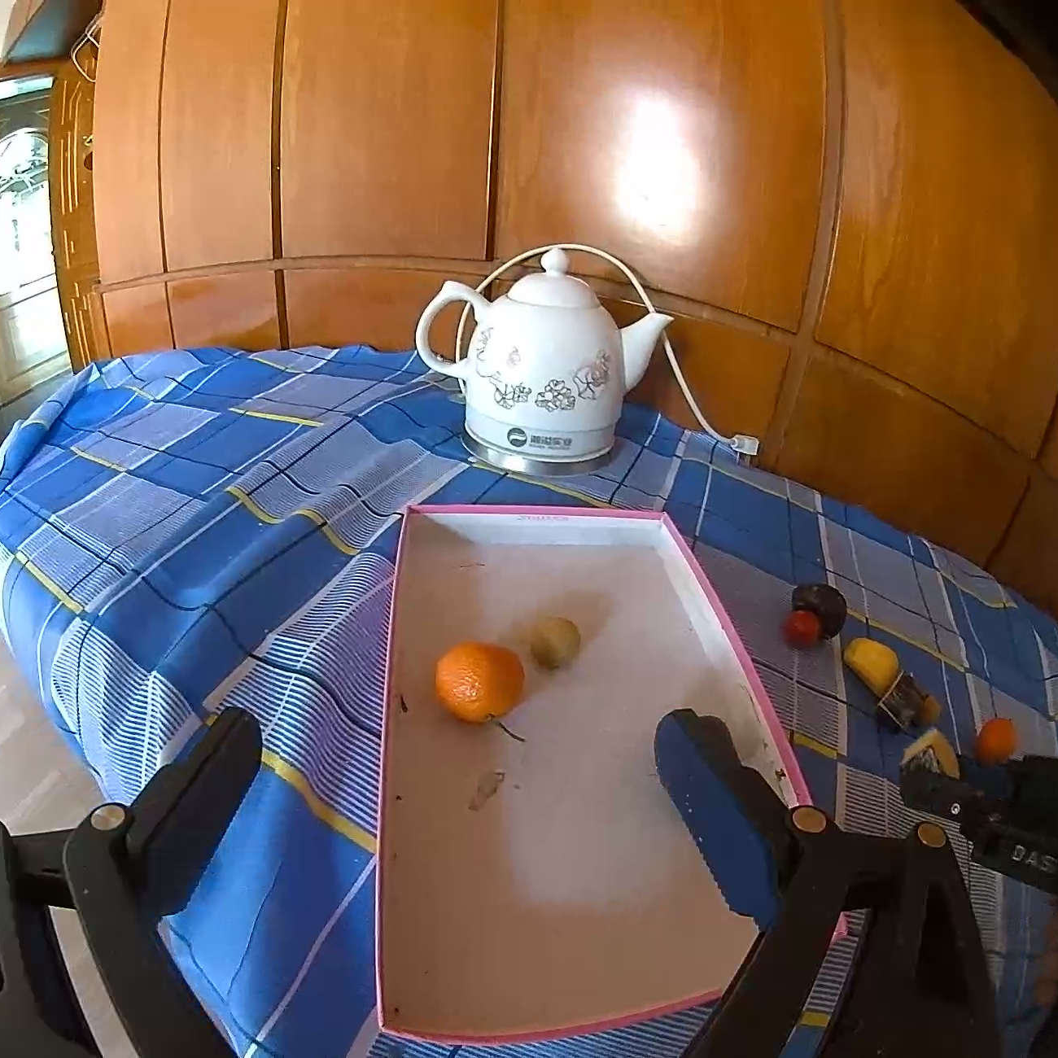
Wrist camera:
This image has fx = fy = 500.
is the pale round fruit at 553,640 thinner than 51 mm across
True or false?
True
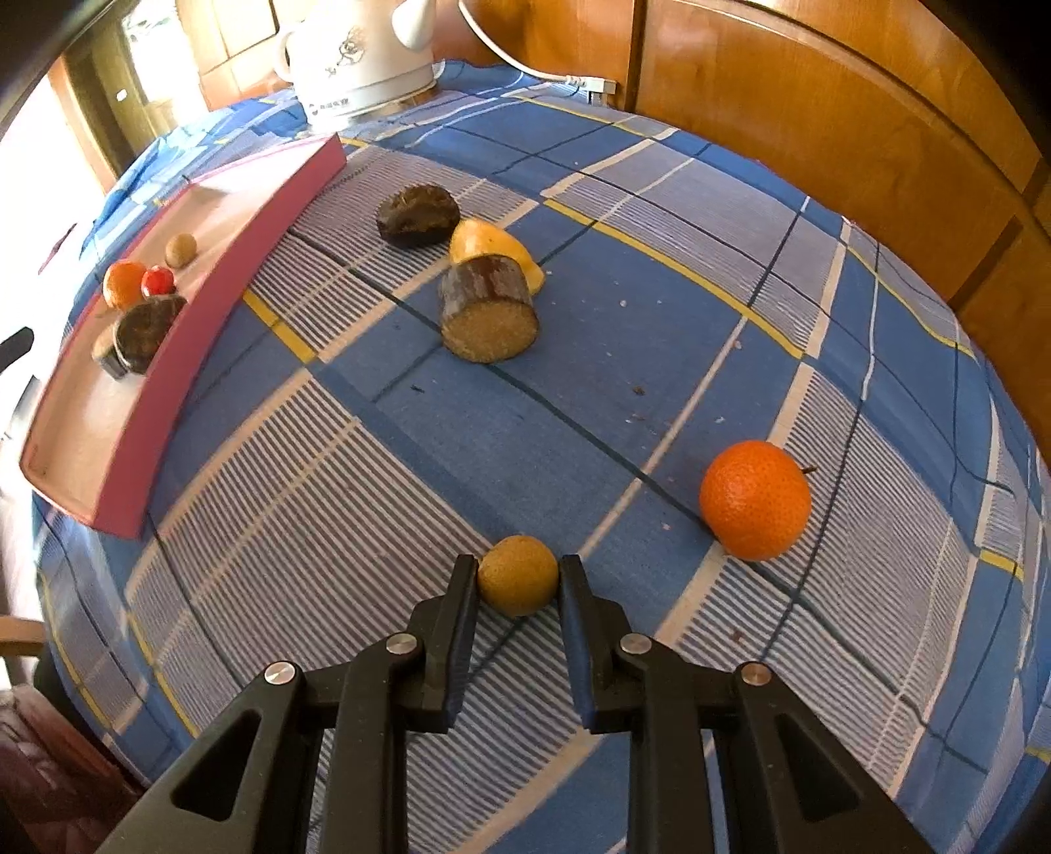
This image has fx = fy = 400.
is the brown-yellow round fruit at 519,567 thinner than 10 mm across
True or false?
False
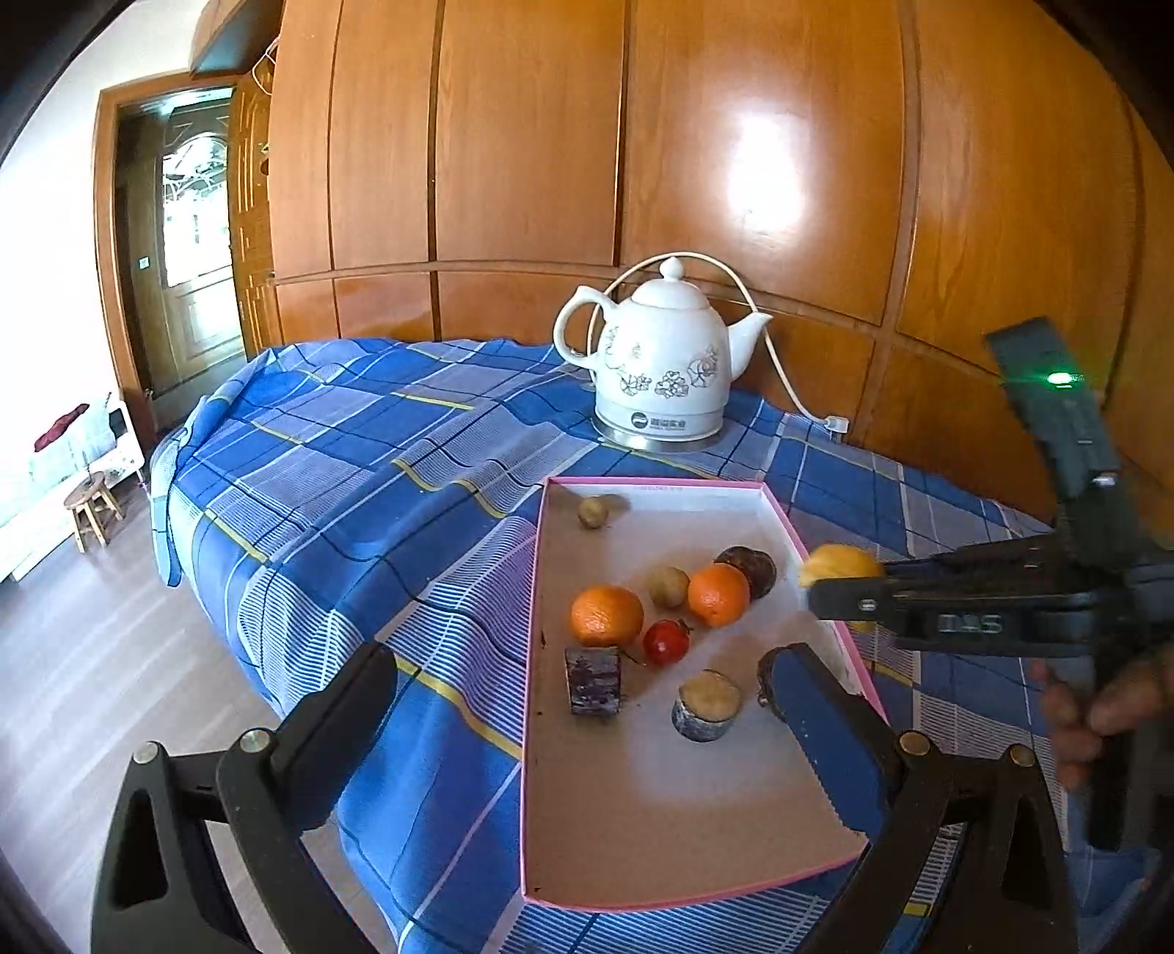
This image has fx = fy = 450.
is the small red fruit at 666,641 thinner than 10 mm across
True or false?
False
